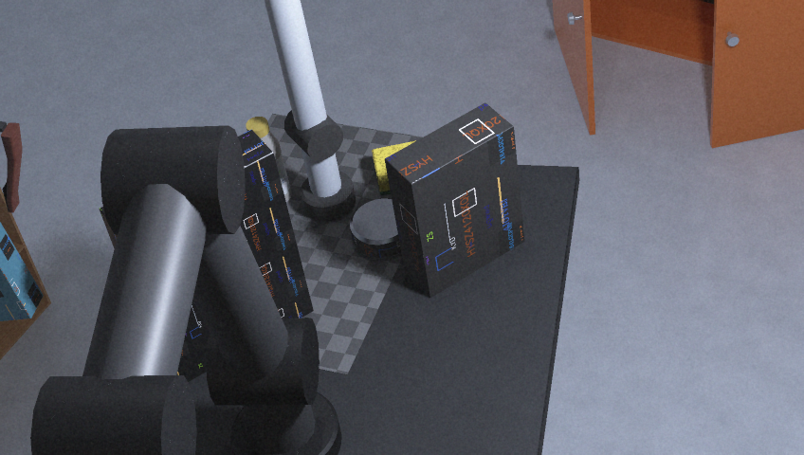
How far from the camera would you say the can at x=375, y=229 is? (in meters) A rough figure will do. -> 2.0
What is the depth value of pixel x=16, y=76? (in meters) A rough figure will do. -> 3.9
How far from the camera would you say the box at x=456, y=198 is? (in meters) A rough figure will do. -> 1.9
